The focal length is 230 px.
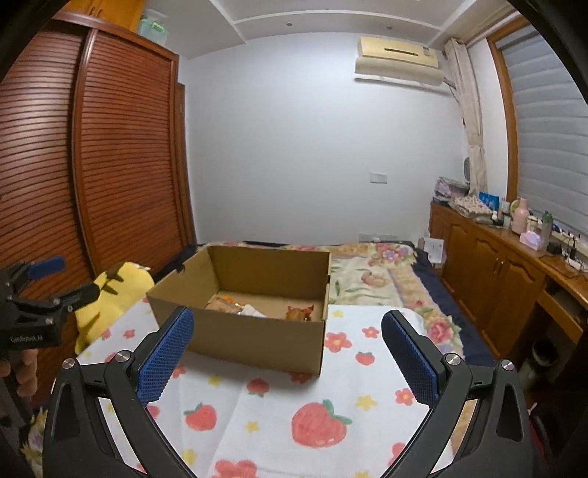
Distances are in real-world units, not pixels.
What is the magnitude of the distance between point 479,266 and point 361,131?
1.53 meters

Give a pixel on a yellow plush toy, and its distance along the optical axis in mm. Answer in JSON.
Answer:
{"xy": [114, 293], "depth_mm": 636}

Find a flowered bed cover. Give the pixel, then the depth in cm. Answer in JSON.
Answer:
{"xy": [370, 271], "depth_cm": 117.8}

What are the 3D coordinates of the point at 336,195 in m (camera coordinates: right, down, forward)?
(0.464, -0.466, 2.095)

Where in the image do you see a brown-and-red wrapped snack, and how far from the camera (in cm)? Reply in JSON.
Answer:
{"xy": [300, 312], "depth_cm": 43.2}

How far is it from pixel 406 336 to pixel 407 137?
7.436ft

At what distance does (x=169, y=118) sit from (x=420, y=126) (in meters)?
2.12

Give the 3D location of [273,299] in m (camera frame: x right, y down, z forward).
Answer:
(-0.033, 0.133, 0.529)

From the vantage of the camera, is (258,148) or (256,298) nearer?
(256,298)

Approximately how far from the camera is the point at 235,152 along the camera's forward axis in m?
2.07

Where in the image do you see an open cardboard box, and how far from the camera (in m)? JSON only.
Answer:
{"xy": [254, 341], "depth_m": 0.309}

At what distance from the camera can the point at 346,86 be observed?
5.539 ft

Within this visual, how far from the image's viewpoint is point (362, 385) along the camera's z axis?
29.0 cm

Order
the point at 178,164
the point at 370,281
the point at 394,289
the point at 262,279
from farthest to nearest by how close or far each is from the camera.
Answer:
the point at 178,164
the point at 370,281
the point at 394,289
the point at 262,279

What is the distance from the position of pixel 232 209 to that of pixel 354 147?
1.36 meters

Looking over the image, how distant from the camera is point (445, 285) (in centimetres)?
161.3

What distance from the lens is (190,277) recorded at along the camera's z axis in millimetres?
463

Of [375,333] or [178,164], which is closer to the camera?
[375,333]

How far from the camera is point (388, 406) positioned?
0.798 ft

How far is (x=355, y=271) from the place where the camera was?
119.4 cm

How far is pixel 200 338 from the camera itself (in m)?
0.34
